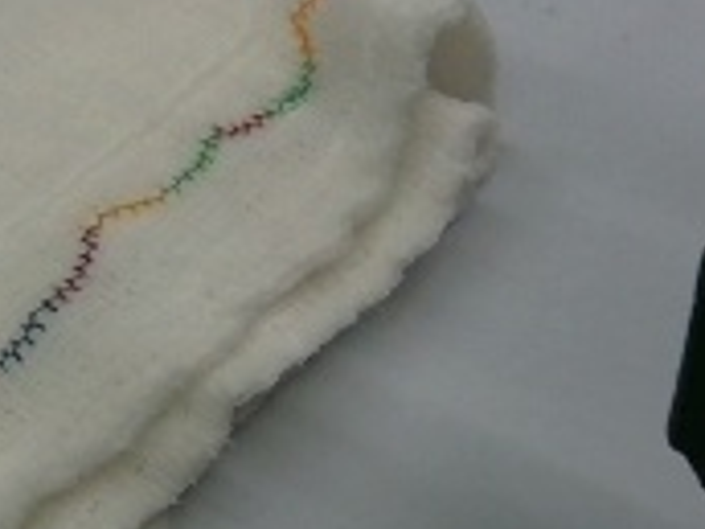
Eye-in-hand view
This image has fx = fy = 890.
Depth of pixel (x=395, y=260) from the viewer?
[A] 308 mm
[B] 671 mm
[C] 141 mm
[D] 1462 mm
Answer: C
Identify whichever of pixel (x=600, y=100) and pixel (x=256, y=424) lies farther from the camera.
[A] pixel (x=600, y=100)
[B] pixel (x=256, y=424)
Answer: A
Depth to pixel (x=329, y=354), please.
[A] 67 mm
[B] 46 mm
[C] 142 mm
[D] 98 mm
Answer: C
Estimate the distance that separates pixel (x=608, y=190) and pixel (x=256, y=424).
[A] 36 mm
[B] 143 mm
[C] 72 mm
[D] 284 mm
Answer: C
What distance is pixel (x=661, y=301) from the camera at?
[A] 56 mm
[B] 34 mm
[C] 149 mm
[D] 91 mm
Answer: C
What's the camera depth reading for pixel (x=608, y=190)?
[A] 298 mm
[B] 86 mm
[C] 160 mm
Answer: C
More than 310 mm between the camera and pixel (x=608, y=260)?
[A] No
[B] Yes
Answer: A
